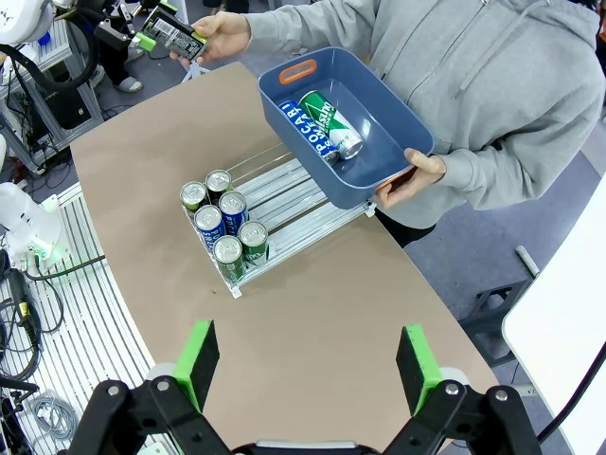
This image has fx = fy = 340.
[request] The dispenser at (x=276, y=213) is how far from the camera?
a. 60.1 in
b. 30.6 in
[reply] b
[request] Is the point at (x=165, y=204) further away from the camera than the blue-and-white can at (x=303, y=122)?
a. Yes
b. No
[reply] a
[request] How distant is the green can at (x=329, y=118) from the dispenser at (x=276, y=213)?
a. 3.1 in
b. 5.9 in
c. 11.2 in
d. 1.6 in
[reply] c
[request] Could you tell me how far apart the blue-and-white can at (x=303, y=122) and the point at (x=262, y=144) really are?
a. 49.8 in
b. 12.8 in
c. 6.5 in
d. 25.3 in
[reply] b
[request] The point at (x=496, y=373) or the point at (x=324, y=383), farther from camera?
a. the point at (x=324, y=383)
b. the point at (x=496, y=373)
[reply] b
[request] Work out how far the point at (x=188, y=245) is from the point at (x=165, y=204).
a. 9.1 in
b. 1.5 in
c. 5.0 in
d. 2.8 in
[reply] c
